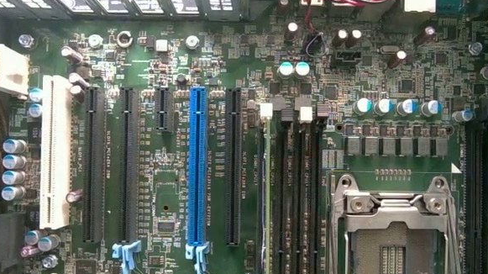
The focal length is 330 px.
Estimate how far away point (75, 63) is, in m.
0.199
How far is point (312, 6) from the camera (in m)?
0.188
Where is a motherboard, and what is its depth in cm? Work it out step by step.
Location: (202, 155)
Endpoints: (8, 188), (468, 179)
Span in the image = sqrt((468 - 8)^2 + (188 - 179)^2) = 460 px
Real span ≈ 27.6 cm
Depth = focal length * real span / span in the image = 330 * 27.6 / 460 = 19.8 cm
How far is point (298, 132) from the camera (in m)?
0.197
